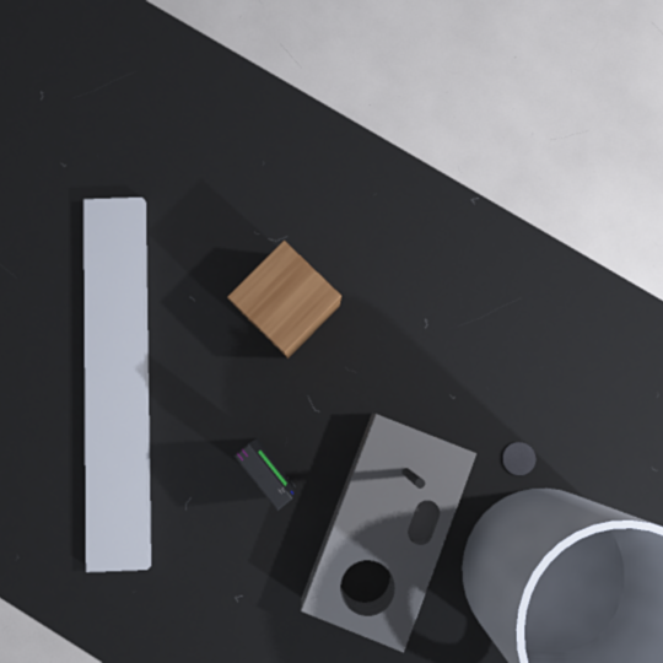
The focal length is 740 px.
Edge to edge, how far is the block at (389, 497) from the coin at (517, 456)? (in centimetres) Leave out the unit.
2
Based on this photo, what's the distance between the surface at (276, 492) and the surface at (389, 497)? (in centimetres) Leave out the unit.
7
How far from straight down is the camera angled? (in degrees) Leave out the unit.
6
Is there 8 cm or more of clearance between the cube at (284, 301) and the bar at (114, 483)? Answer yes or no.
No.
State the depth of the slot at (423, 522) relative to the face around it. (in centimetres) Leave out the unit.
1
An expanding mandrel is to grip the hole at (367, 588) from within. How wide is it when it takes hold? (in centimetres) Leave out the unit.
3
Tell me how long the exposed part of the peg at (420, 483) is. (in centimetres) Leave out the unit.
5
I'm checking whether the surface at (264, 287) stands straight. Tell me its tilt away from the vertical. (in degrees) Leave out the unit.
90
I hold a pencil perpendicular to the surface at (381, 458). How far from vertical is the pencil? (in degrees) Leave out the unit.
0
